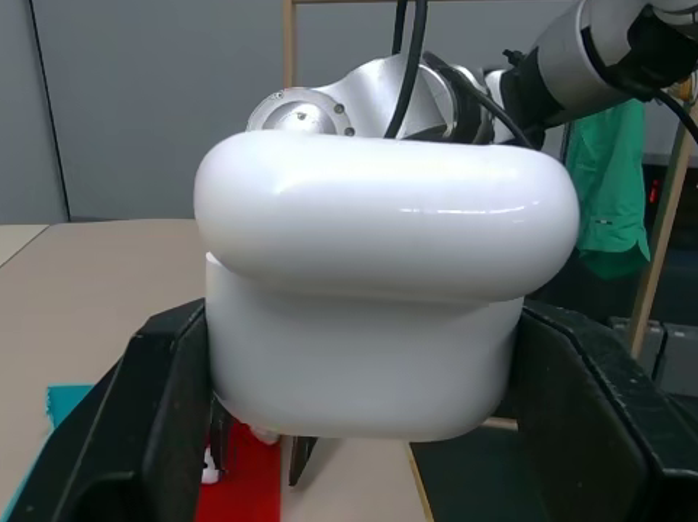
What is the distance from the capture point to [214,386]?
0.09m

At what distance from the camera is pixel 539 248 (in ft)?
0.24

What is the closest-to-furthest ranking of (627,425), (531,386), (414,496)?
(627,425) → (531,386) → (414,496)

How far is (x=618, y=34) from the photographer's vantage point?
1.031ft

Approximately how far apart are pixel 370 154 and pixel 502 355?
38mm

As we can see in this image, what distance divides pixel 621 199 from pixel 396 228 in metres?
1.02

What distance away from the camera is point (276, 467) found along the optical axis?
1.016ft

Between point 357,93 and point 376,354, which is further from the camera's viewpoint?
point 357,93

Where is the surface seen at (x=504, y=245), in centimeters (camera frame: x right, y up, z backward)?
(1.9, 0.2, -7.4)

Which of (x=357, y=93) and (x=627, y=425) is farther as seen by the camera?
(x=357, y=93)

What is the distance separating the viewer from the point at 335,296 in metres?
0.08

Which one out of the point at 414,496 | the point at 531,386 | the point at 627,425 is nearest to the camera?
the point at 627,425

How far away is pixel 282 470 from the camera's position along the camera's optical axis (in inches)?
12.24

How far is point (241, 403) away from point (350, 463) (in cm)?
24.9

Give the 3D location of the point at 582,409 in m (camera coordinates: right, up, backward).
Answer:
(0.028, -0.018, -0.071)

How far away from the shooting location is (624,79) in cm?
32.5

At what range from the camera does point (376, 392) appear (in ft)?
0.29

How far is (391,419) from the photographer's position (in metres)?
0.09

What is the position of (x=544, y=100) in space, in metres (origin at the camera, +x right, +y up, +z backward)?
(0.120, 0.098, -0.363)

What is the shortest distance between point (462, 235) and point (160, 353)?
4.2cm

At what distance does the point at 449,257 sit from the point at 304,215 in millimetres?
19

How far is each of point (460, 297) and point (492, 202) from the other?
0.046 ft

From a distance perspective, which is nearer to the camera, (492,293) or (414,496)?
(492,293)
